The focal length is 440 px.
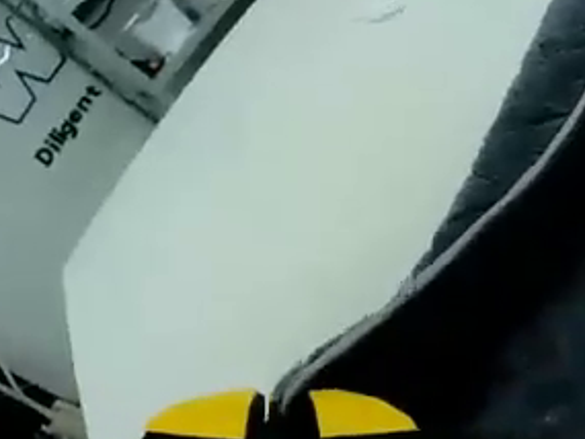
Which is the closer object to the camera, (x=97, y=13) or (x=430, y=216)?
(x=430, y=216)

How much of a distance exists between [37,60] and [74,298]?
6.806 feet

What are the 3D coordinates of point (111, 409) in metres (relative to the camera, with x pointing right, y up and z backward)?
(-0.146, -0.158, -0.311)

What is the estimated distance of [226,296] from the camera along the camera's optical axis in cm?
28.7

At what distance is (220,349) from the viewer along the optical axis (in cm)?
25.6

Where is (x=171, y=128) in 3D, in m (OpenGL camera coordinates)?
(-0.213, 0.160, -0.734)

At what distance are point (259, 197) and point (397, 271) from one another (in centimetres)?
16.1

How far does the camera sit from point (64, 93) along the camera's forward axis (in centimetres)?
213.7

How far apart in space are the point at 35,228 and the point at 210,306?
2259 mm

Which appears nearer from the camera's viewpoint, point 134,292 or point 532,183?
point 532,183

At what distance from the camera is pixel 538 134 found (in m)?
0.16

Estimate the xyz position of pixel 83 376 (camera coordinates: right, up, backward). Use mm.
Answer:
(-217, -167, -397)

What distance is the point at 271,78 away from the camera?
479 mm

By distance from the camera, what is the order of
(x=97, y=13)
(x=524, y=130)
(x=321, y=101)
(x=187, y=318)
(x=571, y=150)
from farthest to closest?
(x=97, y=13) → (x=321, y=101) → (x=187, y=318) → (x=524, y=130) → (x=571, y=150)

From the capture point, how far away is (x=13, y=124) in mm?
2003

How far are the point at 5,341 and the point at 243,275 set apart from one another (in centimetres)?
238.3

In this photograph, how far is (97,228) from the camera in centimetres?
73.5

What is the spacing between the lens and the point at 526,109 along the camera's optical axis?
0.544 feet

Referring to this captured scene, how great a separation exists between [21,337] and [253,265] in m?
2.38

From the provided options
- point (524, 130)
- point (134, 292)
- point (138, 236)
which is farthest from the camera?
point (138, 236)

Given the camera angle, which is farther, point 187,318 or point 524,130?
point 187,318

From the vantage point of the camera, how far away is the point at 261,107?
1.464 ft

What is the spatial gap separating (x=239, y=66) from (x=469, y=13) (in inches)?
17.03
